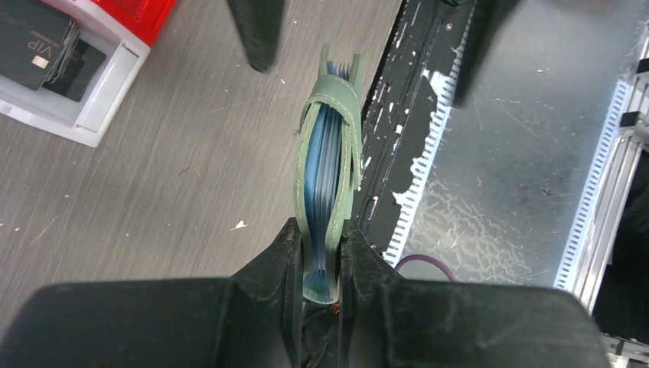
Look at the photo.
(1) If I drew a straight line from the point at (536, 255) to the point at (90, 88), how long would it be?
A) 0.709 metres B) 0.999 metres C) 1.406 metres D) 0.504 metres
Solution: A) 0.709 metres
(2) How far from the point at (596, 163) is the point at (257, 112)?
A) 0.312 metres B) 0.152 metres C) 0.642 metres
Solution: C) 0.642 metres
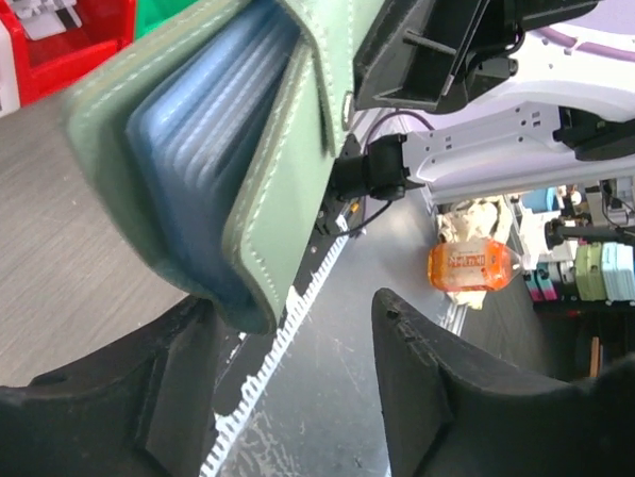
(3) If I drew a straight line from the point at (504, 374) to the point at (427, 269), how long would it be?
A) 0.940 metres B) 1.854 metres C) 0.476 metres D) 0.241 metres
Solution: A) 0.940 metres
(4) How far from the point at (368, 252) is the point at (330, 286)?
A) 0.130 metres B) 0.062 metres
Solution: A) 0.130 metres
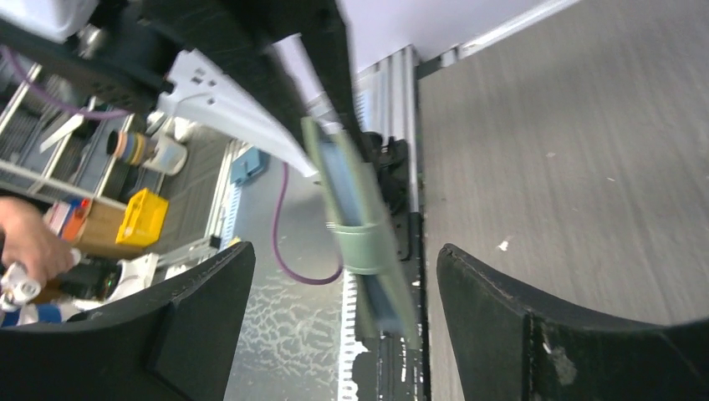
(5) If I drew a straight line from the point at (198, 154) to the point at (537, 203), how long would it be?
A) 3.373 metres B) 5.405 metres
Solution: A) 3.373 metres
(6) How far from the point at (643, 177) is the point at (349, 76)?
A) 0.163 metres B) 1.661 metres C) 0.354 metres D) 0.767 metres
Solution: C) 0.354 metres
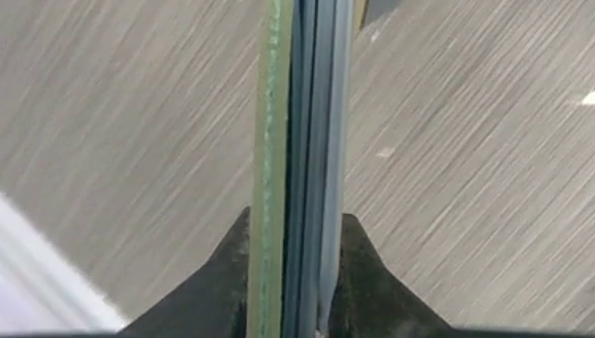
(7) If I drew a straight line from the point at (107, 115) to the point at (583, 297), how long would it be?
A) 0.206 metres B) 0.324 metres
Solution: B) 0.324 metres
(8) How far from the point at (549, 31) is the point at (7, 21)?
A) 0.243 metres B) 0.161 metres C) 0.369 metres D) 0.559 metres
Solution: C) 0.369 metres
